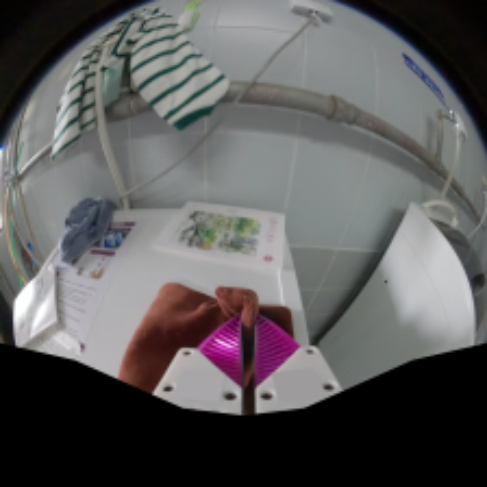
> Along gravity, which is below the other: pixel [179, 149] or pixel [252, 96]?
pixel [179, 149]
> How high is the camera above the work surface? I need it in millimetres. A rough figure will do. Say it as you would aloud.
two hundred twenty-nine millimetres
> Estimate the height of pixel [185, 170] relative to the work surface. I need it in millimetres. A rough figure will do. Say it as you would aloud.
ninety-two millimetres
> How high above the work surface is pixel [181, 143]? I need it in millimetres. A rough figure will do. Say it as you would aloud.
one hundred fifty-eight millimetres
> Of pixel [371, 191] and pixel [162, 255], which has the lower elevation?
pixel [162, 255]
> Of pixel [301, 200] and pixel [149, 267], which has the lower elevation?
pixel [149, 267]
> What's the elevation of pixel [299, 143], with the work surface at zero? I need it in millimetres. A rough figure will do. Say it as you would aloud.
one hundred sixty-nine millimetres
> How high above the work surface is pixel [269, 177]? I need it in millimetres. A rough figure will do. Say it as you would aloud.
seventy-eight millimetres
